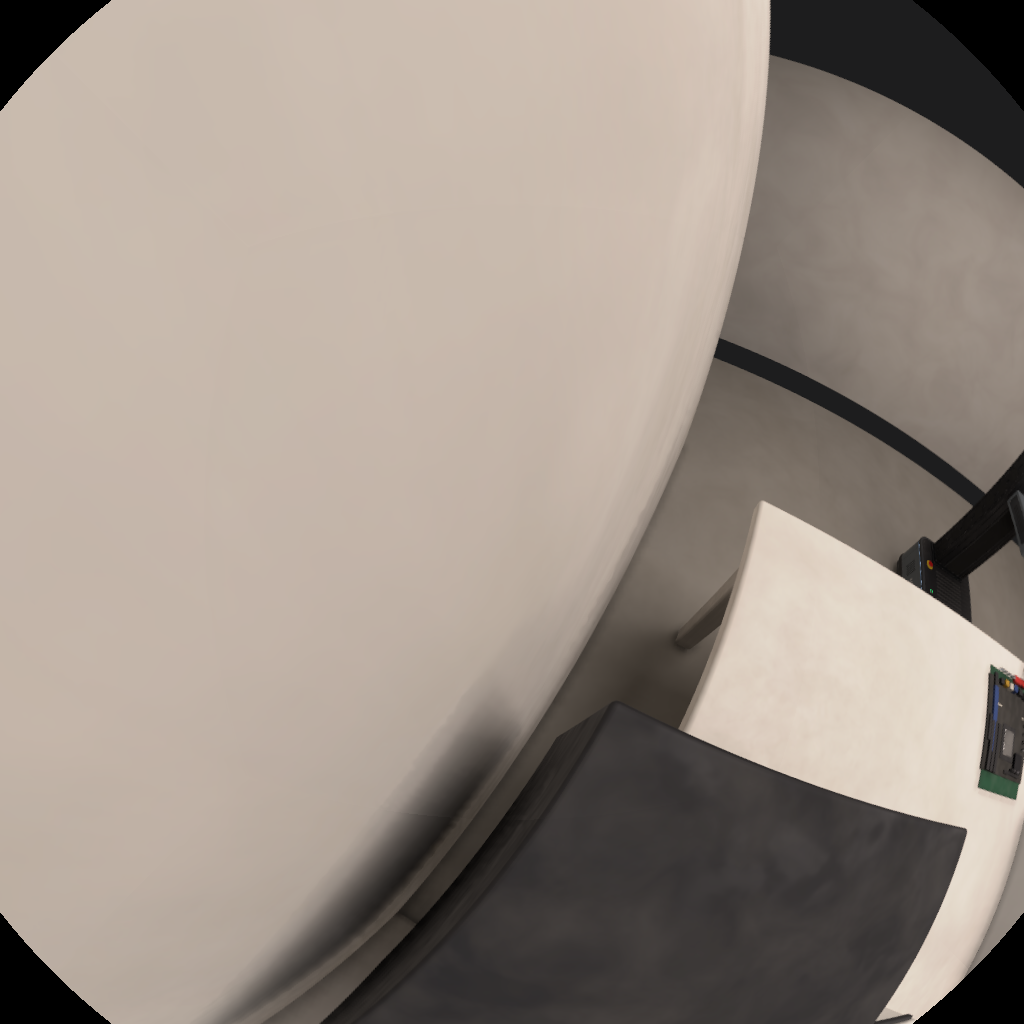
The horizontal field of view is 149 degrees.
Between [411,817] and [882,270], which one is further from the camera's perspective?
[882,270]

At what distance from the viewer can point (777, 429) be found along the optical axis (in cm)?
192.2

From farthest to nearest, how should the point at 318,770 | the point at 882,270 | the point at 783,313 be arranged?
1. the point at 783,313
2. the point at 882,270
3. the point at 318,770

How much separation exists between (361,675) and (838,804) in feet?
0.721

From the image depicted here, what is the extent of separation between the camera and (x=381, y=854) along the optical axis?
184 millimetres

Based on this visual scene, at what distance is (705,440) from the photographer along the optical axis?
1.886m

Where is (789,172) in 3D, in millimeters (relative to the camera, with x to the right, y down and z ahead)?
(1673, -2047, 1283)

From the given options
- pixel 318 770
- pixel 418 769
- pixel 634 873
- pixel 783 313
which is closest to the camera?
pixel 318 770

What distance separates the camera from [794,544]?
72.4 cm

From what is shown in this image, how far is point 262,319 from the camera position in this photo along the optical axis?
33 mm

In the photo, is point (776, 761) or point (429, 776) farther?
point (776, 761)

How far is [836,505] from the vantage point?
159.6 cm

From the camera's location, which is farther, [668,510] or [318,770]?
[668,510]

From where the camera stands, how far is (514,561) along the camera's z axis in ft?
0.487

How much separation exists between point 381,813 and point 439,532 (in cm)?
15.8

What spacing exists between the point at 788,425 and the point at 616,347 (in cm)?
247.7

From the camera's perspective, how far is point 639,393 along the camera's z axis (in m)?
0.231

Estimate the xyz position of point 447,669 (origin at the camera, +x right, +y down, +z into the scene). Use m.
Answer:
(-0.024, 0.058, 0.135)

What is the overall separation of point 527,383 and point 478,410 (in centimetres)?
2.1

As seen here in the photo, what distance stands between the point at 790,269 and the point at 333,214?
2.997m

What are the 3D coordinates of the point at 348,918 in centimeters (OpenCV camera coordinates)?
(-15.7, 39.0, 20.5)

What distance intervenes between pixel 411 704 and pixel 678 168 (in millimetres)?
254

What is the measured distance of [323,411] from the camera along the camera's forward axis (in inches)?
1.84
